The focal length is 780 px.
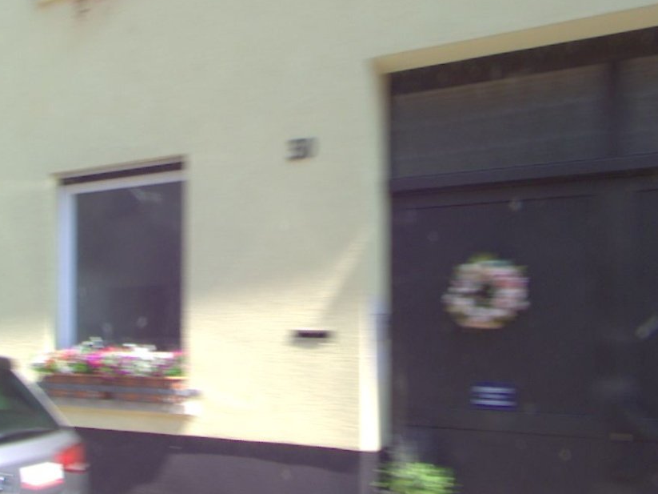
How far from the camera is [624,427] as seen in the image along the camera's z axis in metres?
4.19

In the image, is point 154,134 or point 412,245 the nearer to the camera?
point 412,245

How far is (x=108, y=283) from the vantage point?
651cm

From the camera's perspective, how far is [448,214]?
464cm

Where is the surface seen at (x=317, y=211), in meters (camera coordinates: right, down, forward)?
(-0.08, -0.20, 4.72)

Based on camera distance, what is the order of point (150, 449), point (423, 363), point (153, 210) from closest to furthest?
1. point (423, 363)
2. point (150, 449)
3. point (153, 210)

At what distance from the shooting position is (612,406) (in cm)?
424

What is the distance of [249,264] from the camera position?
4.88m

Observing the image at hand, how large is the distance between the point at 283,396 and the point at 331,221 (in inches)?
41.4

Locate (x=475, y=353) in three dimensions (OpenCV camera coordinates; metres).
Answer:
(0.81, 0.58, 4.50)

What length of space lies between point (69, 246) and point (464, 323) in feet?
9.77

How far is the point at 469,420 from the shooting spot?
4459mm

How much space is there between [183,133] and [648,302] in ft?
9.54

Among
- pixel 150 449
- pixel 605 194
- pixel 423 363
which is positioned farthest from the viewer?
pixel 150 449

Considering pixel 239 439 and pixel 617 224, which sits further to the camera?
pixel 239 439

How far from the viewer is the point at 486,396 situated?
4.45m

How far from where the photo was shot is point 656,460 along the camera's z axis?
13.3ft

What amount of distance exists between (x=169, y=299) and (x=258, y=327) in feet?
8.97

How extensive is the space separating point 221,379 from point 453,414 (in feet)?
4.72

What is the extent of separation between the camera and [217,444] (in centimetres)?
483

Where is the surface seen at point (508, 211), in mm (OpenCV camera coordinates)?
(959, -178, 4502)

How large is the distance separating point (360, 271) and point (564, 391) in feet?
4.09

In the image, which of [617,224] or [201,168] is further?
[201,168]
